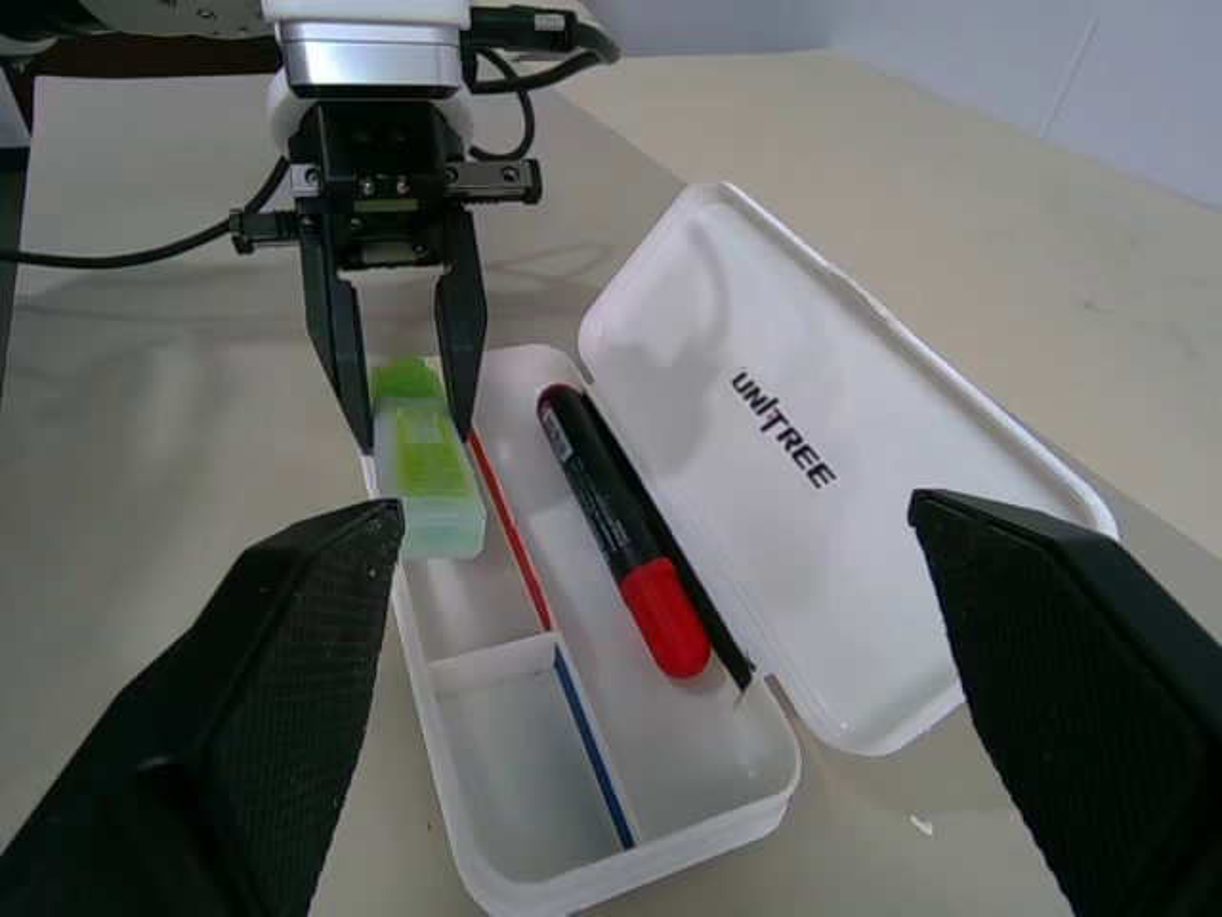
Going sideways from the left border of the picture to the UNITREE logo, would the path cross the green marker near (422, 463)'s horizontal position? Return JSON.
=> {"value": "yes"}
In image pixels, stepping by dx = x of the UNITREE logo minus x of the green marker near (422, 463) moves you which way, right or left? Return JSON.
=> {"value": "right"}
